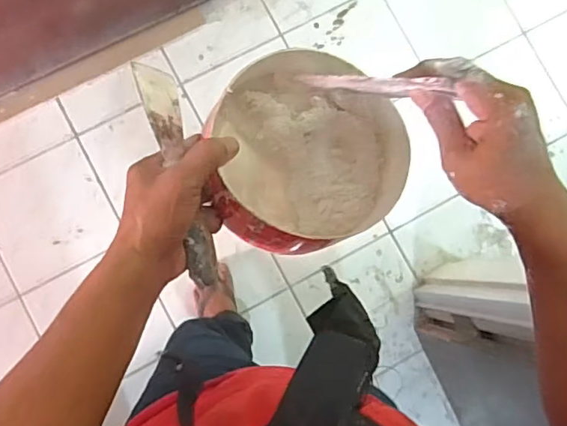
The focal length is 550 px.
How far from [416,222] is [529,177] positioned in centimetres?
103.3

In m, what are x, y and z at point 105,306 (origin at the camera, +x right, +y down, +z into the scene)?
(-0.127, 0.066, 0.389)

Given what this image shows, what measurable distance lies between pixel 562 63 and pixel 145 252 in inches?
54.68

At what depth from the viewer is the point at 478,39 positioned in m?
1.464

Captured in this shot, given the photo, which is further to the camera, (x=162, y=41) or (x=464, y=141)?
(x=162, y=41)

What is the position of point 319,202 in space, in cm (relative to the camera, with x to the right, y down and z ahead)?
(3.3, -1.0, 51.0)

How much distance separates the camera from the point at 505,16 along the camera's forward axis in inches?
57.63

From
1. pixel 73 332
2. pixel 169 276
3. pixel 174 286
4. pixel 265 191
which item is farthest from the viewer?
pixel 174 286

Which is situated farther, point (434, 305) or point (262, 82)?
point (434, 305)

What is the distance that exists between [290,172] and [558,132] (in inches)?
47.00

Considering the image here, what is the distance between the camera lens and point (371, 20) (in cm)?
145.2

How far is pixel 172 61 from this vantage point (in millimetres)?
1390

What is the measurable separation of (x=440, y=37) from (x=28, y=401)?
1.371m

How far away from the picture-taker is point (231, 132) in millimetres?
507

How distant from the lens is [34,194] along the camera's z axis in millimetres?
1344

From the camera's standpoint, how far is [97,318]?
15.19 inches

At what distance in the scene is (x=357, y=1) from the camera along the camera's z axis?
1.453 metres

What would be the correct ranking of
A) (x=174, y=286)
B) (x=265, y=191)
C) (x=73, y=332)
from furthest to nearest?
(x=174, y=286) > (x=265, y=191) > (x=73, y=332)

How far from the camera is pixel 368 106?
20.38 inches

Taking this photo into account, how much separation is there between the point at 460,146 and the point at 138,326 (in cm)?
27.4

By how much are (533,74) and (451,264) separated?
0.537 metres

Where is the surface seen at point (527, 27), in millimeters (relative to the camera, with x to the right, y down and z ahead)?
(640, -486, 1458)

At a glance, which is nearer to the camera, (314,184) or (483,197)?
(483,197)
